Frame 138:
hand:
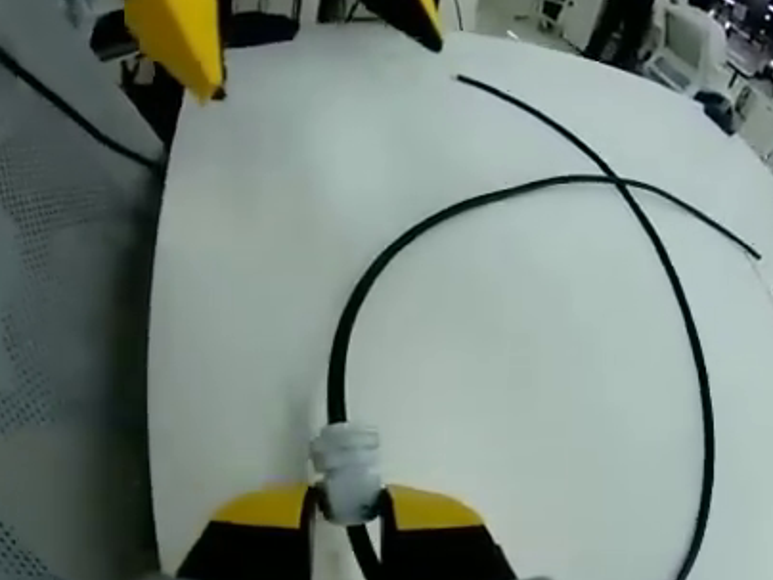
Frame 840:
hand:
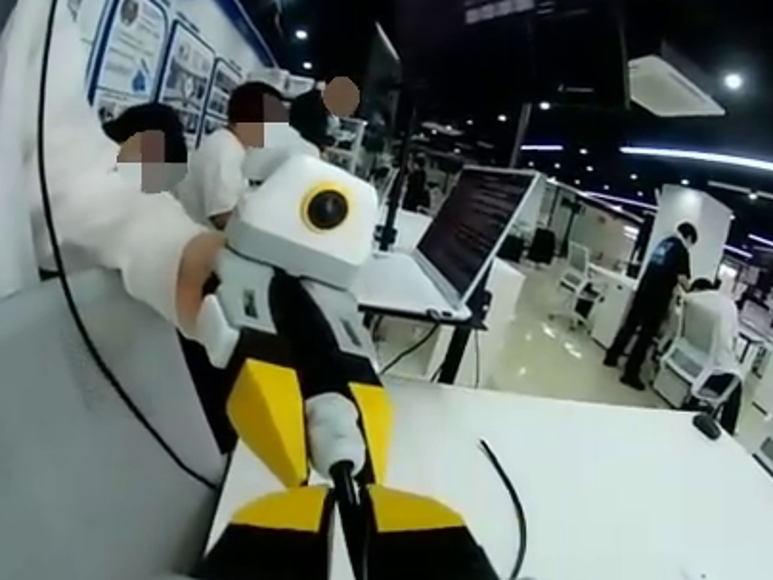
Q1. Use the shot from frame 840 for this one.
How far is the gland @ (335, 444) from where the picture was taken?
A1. 12.9 cm

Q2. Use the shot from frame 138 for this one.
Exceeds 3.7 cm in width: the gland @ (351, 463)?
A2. no

